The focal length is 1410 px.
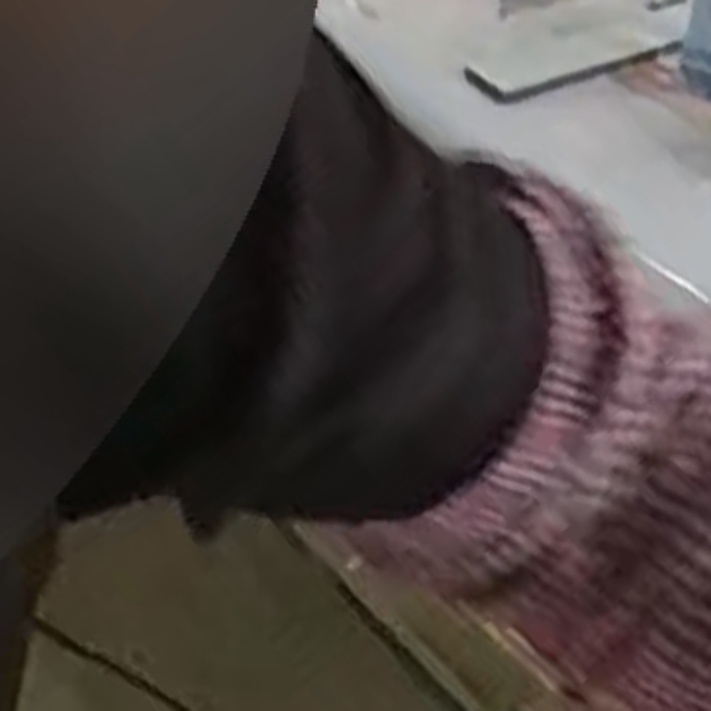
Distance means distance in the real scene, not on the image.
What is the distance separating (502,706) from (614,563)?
1.326 metres

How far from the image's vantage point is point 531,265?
32.1cm

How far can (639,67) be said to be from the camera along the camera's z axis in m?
1.344

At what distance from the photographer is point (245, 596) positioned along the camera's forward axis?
5.763 feet

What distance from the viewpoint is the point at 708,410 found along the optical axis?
0.332 metres

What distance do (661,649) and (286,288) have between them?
5.10 inches

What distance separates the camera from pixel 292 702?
1.692 meters

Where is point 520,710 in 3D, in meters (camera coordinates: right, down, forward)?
(0.188, 0.408, 1.588)

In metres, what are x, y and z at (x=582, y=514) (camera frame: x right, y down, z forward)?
(0.054, 0.038, 0.331)

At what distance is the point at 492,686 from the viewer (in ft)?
5.320

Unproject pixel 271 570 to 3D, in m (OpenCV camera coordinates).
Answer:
(-0.105, 0.270, 1.771)

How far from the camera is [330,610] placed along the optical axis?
5.736 feet

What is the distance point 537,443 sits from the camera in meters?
0.312

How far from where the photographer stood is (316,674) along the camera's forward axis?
66.87 inches
